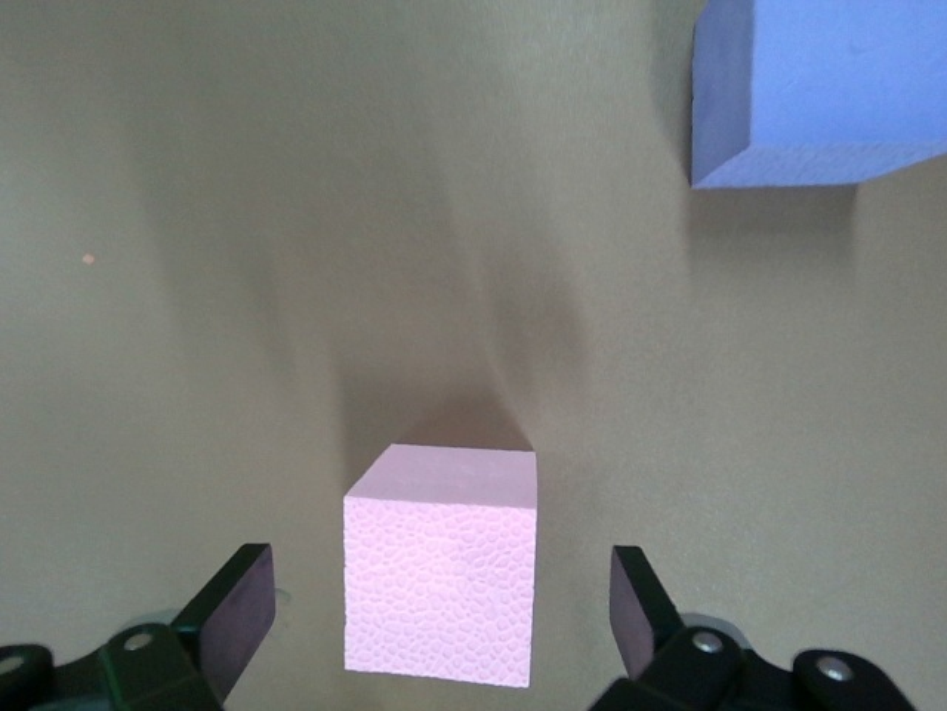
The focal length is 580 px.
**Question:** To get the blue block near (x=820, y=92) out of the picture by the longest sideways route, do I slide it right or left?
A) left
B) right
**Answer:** A

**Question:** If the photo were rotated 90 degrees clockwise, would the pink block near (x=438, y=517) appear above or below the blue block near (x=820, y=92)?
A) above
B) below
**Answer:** A

